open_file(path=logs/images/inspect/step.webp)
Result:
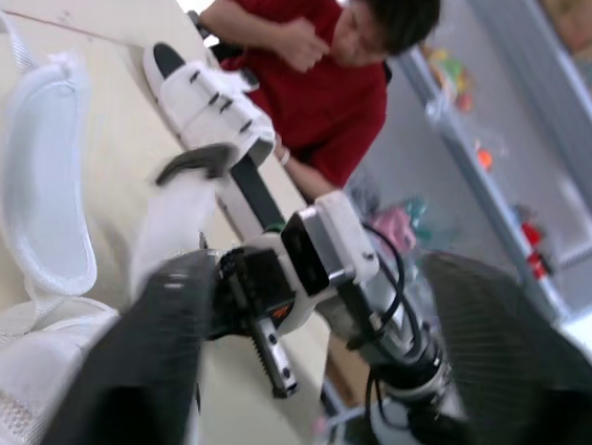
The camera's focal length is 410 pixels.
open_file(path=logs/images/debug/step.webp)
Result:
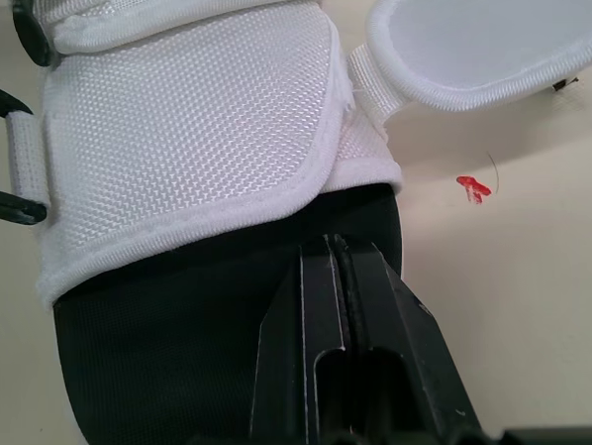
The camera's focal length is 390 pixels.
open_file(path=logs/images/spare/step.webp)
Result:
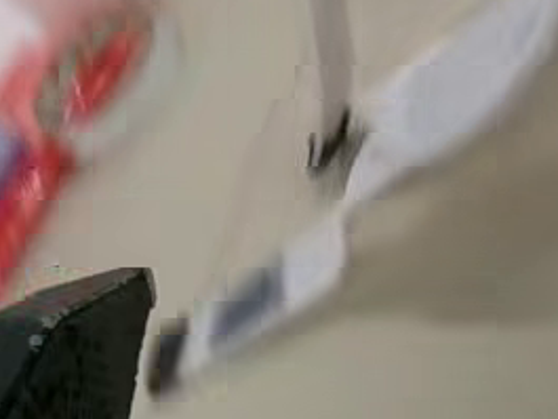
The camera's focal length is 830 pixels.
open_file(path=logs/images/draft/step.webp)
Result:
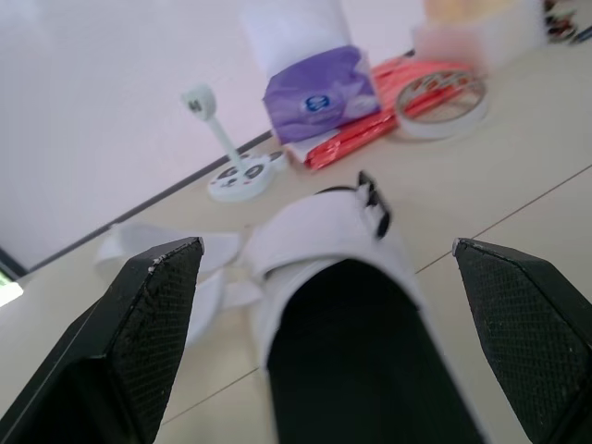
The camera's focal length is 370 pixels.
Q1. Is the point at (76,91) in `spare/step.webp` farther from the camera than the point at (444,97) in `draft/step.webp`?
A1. yes

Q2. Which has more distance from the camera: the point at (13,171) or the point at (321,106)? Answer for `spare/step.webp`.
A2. point at (13,171)

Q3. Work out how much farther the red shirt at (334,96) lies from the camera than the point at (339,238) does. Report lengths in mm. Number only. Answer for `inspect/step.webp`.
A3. 823

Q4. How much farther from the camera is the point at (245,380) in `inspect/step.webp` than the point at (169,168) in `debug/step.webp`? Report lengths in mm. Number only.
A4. 210

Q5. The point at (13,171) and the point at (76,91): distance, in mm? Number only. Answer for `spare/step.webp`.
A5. 57

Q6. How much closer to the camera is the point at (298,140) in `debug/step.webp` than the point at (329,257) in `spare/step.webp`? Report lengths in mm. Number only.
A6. 155

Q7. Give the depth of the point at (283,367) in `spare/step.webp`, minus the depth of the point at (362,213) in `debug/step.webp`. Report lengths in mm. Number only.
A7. 125

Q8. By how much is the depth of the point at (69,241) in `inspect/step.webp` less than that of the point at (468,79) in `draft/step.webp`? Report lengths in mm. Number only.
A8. 229

